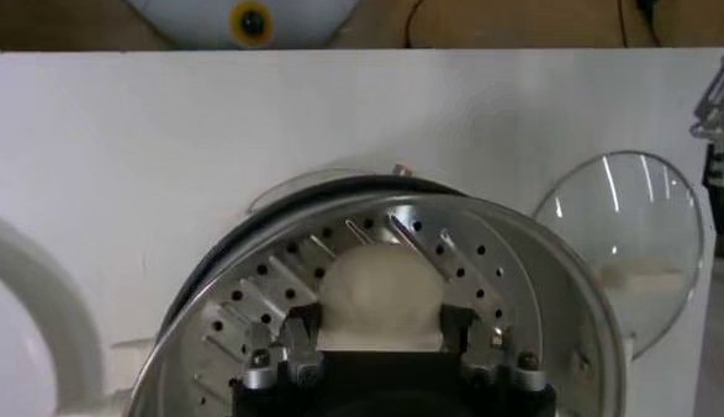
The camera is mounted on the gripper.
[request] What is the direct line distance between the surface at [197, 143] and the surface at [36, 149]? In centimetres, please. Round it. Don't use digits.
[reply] Thirteen centimetres.
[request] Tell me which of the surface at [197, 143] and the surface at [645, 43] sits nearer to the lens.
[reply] The surface at [197, 143].
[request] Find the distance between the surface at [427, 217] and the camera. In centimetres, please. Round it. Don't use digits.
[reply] Twenty-eight centimetres.
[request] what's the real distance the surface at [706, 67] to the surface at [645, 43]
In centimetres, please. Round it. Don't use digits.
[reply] One hundred five centimetres.
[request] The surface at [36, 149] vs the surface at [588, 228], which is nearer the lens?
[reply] The surface at [36, 149].
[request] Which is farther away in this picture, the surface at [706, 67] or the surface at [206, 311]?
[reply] The surface at [706, 67].
